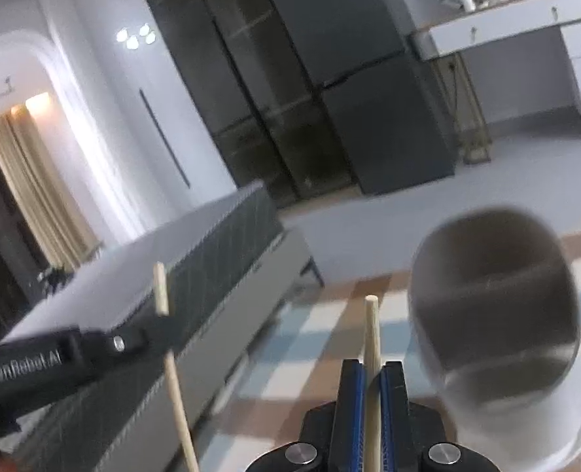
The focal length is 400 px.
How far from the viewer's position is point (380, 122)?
5.998 ft

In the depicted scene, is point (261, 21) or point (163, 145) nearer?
point (261, 21)

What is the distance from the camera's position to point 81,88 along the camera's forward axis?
2.478 metres

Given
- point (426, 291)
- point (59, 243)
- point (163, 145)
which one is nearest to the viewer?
point (426, 291)

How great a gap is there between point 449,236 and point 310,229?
5.958 feet

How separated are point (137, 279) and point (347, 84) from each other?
1288 mm

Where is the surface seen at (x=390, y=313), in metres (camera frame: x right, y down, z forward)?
(0.130, 0.103, 0.513)

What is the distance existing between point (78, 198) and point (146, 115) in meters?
1.961

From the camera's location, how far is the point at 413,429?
0.082m

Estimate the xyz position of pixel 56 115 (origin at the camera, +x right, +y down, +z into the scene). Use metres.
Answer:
(-2.492, -1.264, 3.578)

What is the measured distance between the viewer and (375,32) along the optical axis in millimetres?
1610

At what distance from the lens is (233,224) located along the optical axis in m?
1.199

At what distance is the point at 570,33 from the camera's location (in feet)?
4.126

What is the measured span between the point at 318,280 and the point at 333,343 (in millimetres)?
934

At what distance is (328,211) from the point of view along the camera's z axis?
219.1 centimetres

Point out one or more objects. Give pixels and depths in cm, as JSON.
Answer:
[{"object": "dark grey refrigerator", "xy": [363, 76], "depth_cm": 174.0}, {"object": "grey-lined white cylindrical utensil holder", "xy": [500, 331], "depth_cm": 24.0}]

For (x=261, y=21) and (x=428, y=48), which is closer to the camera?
(x=428, y=48)

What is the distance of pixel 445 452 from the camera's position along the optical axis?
2.72 inches
